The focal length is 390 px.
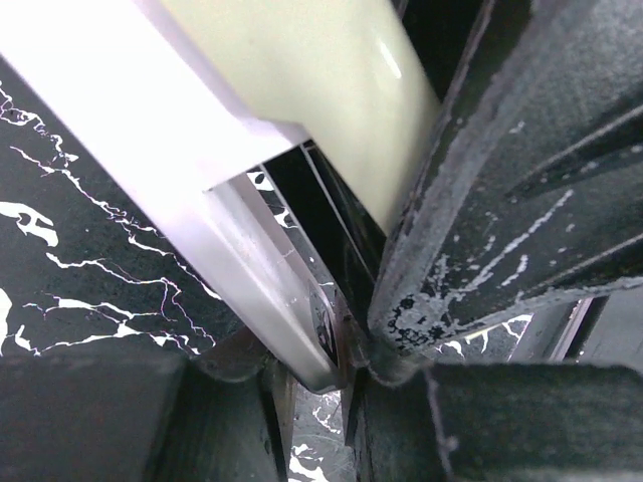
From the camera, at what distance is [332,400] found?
0.785 feet

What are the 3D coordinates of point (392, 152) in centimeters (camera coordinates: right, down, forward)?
(0.9, -1.3, 5.4)

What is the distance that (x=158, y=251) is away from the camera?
0.22 meters

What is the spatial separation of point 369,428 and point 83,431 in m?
0.05

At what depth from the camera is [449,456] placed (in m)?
0.04

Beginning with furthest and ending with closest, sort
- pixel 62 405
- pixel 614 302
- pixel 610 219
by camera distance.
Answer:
1. pixel 614 302
2. pixel 610 219
3. pixel 62 405

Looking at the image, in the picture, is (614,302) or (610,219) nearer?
(610,219)

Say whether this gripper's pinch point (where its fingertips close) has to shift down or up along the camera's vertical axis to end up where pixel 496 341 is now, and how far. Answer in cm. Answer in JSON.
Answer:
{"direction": "down", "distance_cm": 4.5}

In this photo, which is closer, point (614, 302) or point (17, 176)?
point (17, 176)

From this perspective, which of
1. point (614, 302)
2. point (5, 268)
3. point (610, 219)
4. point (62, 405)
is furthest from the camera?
point (614, 302)

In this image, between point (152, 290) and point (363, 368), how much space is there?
7.10 inches

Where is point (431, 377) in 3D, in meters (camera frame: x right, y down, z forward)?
(0.011, 0.013, 0.040)

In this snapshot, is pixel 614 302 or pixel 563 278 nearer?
pixel 563 278

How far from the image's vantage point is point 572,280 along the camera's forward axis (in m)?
0.06

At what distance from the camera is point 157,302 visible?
0.734ft

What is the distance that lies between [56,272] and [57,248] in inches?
0.53

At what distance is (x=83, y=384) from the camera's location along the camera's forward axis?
32 millimetres

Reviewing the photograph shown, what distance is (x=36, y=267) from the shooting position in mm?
214

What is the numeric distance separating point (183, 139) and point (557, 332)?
0.958ft

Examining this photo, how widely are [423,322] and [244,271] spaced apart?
3.1cm

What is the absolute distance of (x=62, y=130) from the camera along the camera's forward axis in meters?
0.22

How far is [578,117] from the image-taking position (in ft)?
0.14

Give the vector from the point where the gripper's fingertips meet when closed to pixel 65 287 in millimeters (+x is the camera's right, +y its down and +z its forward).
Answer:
(-141, 5, 67)

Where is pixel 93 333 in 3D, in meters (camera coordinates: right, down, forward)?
(-0.129, 0.050, 0.218)

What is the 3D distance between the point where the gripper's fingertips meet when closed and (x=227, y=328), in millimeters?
102

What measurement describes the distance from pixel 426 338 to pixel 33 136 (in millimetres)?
242

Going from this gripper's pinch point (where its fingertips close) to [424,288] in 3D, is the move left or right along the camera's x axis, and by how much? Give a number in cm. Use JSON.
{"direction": "right", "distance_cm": 1.8}
